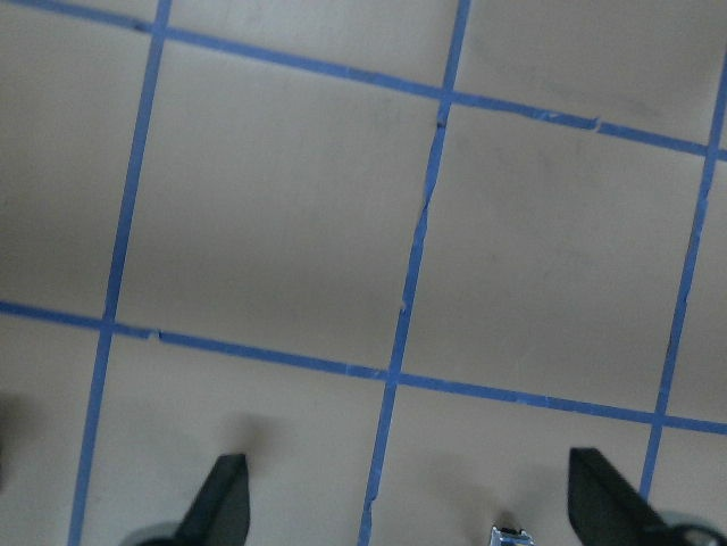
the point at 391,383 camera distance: 44.8 cm
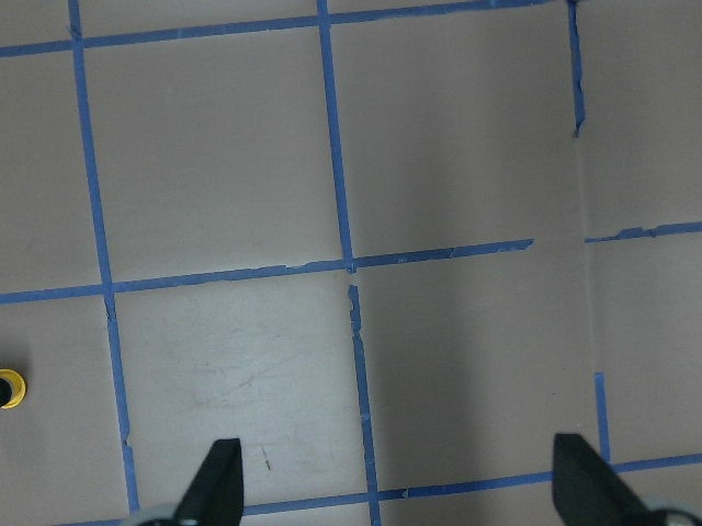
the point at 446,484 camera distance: 51.8 cm
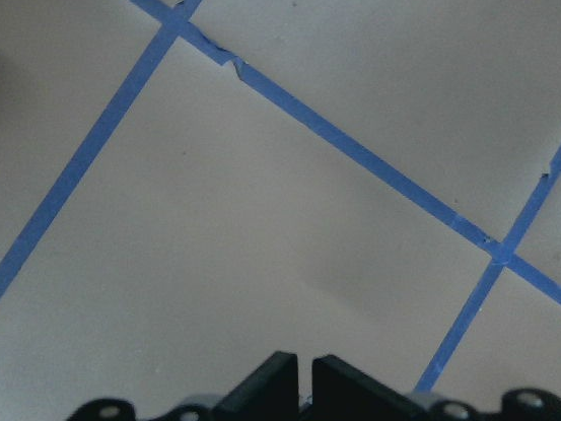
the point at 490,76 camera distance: 29.2 cm
